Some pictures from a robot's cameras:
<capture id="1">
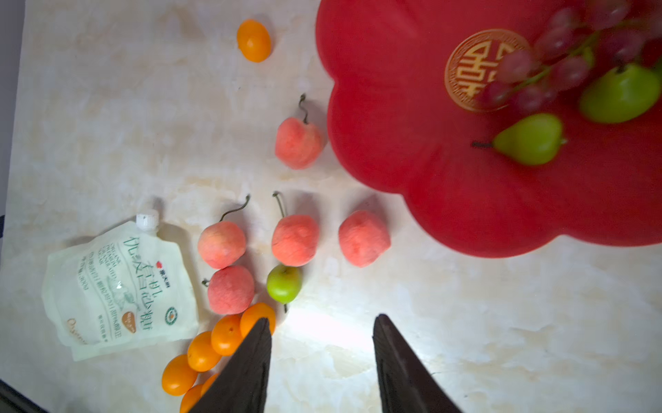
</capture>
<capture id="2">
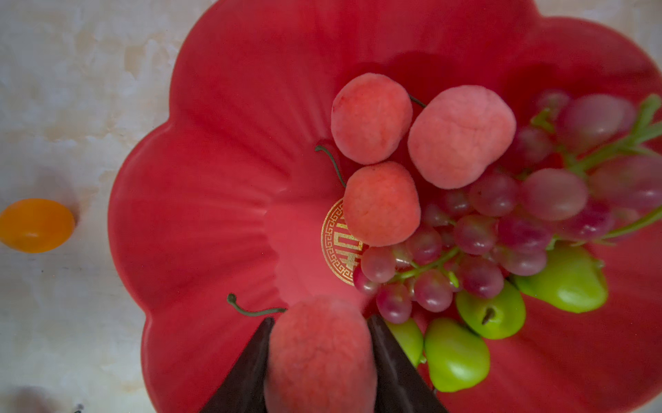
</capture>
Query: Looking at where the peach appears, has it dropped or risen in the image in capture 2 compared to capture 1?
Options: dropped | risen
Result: risen
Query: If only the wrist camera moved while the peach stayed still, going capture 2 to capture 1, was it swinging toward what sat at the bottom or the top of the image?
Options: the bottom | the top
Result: the top
